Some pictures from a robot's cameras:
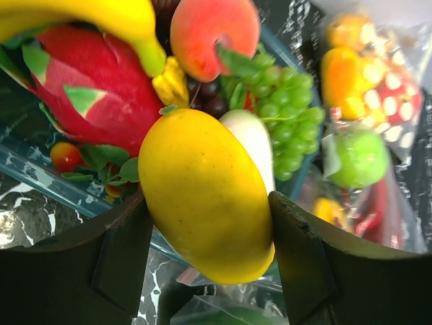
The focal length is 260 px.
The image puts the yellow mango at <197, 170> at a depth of 0.10 meters.
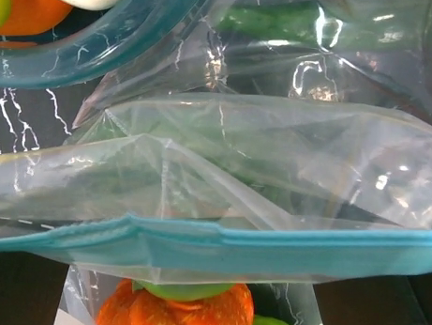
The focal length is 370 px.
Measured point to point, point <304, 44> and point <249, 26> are 0.03 meters apart.
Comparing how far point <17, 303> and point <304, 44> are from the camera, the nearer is point <17, 303>.
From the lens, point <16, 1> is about 0.13 meters away.
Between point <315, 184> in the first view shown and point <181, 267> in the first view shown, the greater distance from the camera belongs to point <315, 184> in the first view shown.
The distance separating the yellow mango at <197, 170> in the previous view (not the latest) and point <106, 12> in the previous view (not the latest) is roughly 0.11 meters.
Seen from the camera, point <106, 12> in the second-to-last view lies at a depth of 0.15 meters.
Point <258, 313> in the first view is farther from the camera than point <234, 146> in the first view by 0.14 meters.
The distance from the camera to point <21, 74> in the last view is 0.13 meters.
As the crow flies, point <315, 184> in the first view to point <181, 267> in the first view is 0.20 meters.
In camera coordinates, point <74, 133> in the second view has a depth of 0.21 meters.
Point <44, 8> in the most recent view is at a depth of 0.15 meters.
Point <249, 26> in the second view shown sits 0.17 meters from the camera.
